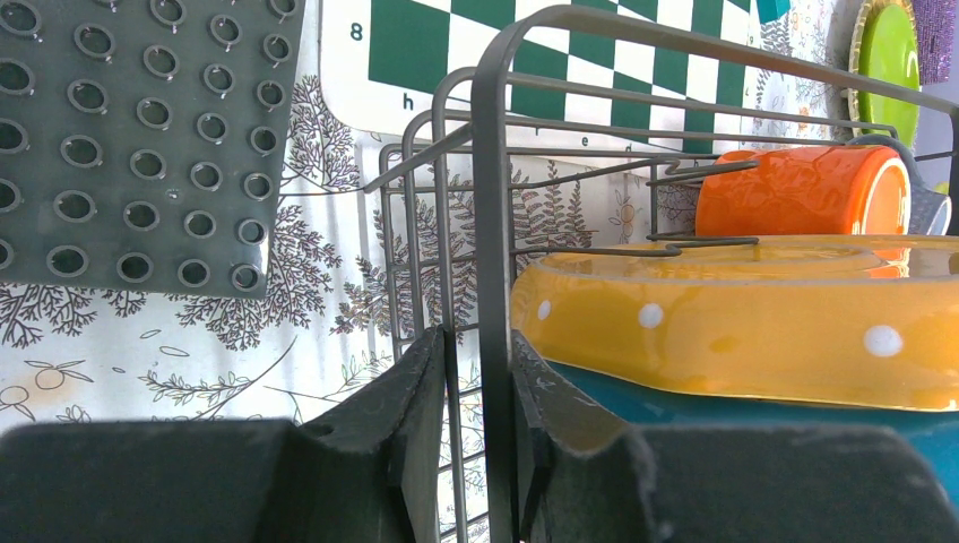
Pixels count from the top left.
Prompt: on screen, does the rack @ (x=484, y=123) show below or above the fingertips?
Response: above

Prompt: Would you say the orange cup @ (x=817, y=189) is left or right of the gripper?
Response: right

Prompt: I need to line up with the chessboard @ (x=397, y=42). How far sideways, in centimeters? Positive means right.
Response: -3.3

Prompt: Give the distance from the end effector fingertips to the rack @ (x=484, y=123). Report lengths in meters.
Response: 0.071

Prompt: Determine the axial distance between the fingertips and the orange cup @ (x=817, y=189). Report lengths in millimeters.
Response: 118

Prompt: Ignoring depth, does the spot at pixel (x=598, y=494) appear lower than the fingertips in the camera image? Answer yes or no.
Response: yes

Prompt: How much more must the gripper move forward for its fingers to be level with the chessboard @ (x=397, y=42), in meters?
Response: 0.123

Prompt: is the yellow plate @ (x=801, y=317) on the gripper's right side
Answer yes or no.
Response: yes

